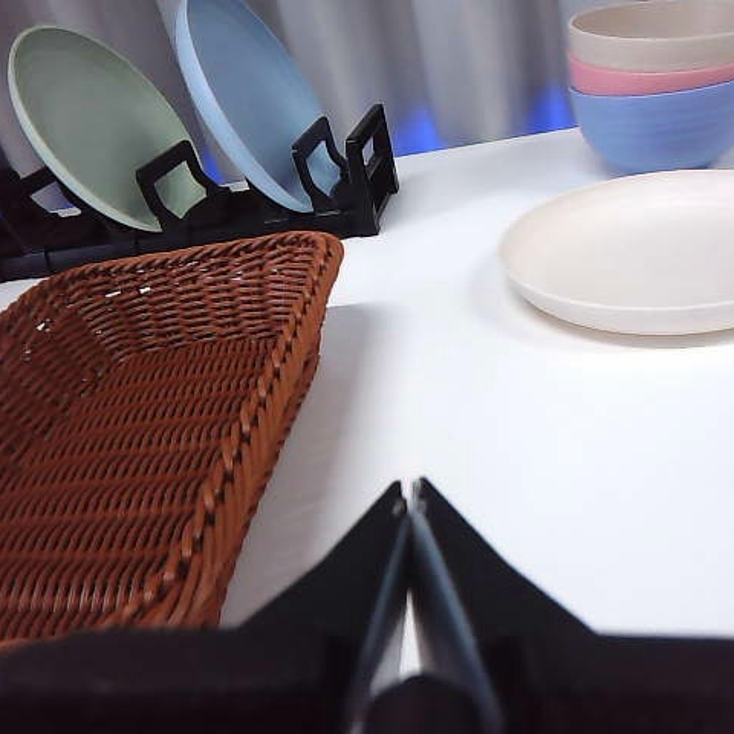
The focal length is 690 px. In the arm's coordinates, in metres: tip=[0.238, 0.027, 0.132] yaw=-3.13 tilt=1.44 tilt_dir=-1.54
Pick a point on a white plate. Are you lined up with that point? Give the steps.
White plate: at (676, 251)
Going straight down, the gripper lands: below the picture
Gap right in the picture ≈ 0.159 m
Gap up in the picture ≈ 0.329 m
Picture right, in the arm's axes = (cos(yaw), sin(yaw)) = (cos(-3.13), sin(-3.13)) = (-1.000, -0.012)
Picture up, in the arm's axes = (-sin(yaw), cos(yaw)) = (0.012, -1.000)
Move = gap right * picture right + gap up * picture up = 0.159 * (-1.000, -0.012) + 0.329 * (0.012, -1.000) = (-0.155, -0.331) m
New position = tip + move = (0.238, 0.027) + (-0.155, -0.331) = (0.083, -0.304) m
Distance to move = sqrt((-0.155)^2 + (-0.331)^2) = 0.365 m
Lined up (within 0.02 m)? 0.365 >= 0.02, so no
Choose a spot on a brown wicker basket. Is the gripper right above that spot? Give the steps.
Brown wicker basket: at (98, 439)
Going straight down, the gripper lands: below the picture
Gap right in the picture ≈ -0.187 m
Gap up in the picture ≈ 0.215 m
Picture right, in the arm's axes = (cos(yaw), sin(yaw)) = (cos(-3.13), sin(-3.13)) = (-1.000, -0.012)
Picture up, in the arm's axes = (-sin(yaw), cos(yaw)) = (0.012, -1.000)
Move = gap right * picture right + gap up * picture up = -0.187 * (-1.000, -0.012) + 0.215 * (0.012, -1.000) = (0.190, -0.213) m
New position = tip + move = (0.238, 0.027) + (0.190, -0.213) = (0.428, -0.186) m
Distance to move = sqrt(0.190^2 + (-0.213)^2) = 0.285 m
Lined up (within 0.02 m)? 0.285 >= 0.02, so no
